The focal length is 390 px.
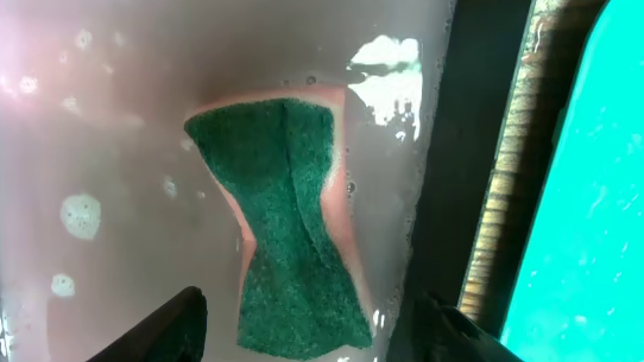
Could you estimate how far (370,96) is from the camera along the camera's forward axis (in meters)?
0.14

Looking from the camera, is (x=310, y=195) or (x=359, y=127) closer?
(x=310, y=195)

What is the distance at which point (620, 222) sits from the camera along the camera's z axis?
0.499ft

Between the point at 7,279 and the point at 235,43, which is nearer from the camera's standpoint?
the point at 235,43

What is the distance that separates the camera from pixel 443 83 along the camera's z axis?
135mm

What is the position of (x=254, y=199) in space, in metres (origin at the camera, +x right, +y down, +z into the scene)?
(-0.020, 0.006, 0.114)

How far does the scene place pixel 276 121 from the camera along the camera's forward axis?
4.21 inches

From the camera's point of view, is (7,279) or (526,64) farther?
(7,279)

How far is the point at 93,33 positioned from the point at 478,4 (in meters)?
0.13

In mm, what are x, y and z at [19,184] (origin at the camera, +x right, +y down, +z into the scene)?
(-120, 1, 147)

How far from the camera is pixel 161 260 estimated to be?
0.16 metres

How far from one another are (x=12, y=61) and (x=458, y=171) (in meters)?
0.16

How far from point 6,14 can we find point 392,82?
0.453 feet

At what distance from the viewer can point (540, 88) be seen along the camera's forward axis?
0.459 feet

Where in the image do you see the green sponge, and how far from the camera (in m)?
[283, 204], 0.114 m

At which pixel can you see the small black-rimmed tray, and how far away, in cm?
(480,134), 11.1 cm

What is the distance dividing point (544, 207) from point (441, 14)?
80mm

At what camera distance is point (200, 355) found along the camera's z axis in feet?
0.30

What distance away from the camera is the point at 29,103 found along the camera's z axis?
138 mm
